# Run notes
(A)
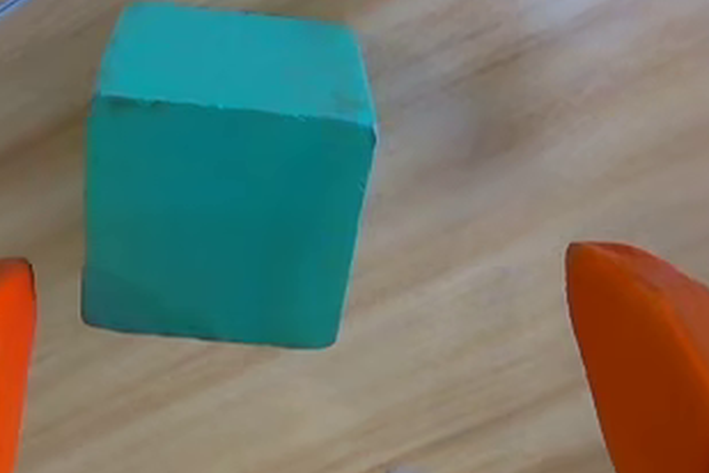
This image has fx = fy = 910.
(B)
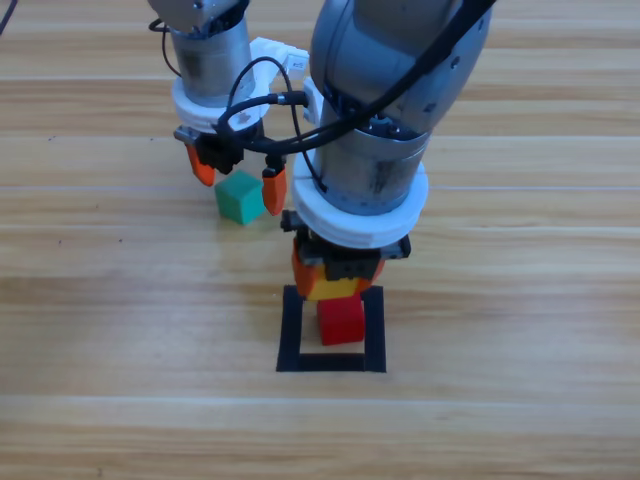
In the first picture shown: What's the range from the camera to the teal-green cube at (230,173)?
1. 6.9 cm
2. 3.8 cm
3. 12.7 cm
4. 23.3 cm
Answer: 3
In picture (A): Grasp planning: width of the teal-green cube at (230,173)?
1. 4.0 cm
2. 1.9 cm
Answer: 1
